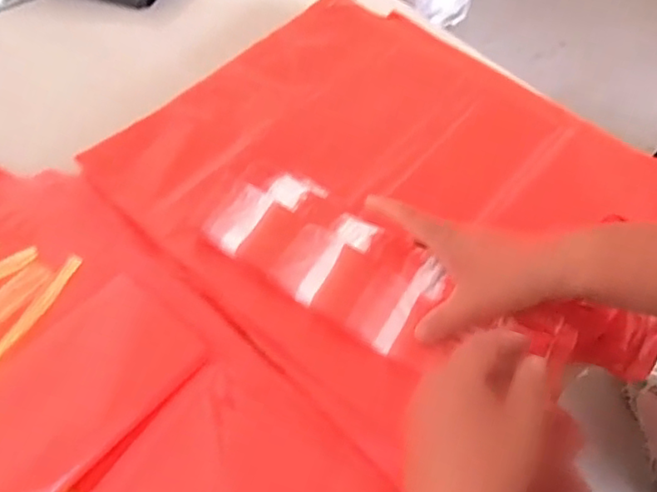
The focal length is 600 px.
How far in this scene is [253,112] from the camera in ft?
1.928

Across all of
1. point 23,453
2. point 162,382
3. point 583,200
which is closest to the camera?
point 23,453

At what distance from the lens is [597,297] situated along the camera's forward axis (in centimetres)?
40.8

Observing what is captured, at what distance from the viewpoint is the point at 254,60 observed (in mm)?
659

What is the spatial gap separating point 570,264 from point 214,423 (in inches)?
11.16

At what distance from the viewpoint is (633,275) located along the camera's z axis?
396 mm

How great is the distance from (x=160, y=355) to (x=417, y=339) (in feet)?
0.646

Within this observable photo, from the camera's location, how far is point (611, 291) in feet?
1.324

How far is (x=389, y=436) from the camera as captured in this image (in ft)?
1.415

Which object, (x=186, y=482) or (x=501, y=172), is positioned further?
(x=501, y=172)

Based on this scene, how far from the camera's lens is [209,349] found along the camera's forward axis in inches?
19.06

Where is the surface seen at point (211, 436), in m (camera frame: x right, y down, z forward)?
(-0.083, 0.138, 0.451)

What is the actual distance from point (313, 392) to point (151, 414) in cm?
11.8

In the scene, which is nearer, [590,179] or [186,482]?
[186,482]

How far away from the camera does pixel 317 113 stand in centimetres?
59.2

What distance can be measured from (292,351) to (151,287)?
12.9 cm

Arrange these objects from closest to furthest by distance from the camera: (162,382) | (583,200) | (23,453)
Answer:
1. (23,453)
2. (162,382)
3. (583,200)

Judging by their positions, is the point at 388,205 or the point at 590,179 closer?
the point at 388,205

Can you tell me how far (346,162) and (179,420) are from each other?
261 mm

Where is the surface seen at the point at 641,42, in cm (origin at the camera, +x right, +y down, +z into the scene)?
(88.0, -57.4, 159.4)

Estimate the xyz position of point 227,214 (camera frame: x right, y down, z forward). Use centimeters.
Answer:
(-8.4, -2.7, 52.9)

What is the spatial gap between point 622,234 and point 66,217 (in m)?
0.468

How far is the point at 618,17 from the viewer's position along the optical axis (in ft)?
5.361
